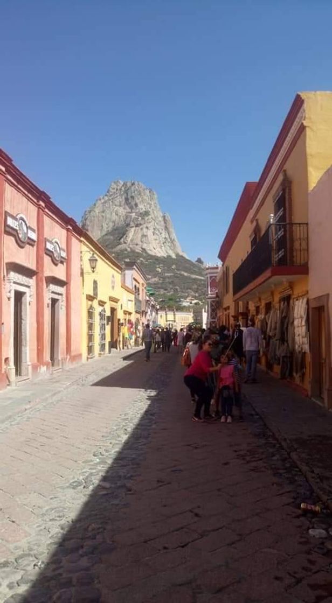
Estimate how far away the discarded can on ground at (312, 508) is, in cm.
441.0
